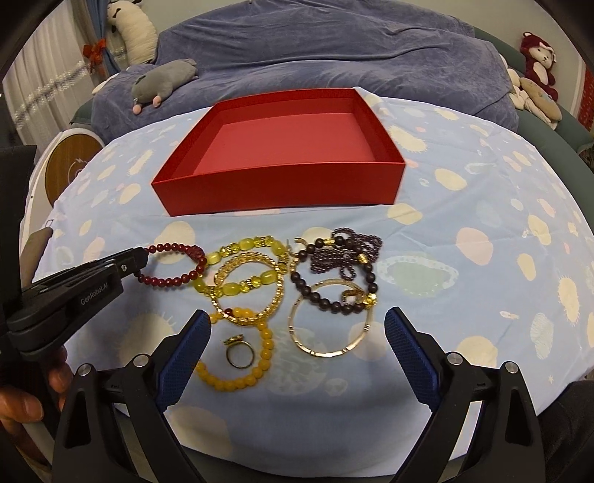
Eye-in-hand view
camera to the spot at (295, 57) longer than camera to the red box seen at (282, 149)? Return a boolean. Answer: true
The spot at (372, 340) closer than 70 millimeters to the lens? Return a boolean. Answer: false
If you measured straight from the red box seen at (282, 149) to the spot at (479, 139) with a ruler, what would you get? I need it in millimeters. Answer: Around 375 millimeters, point to point.
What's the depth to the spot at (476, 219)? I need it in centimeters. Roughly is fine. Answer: Estimated at 19 centimeters.
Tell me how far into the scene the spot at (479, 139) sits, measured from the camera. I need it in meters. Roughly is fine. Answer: That's 0.30 meters.
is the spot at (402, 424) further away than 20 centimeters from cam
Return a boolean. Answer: false
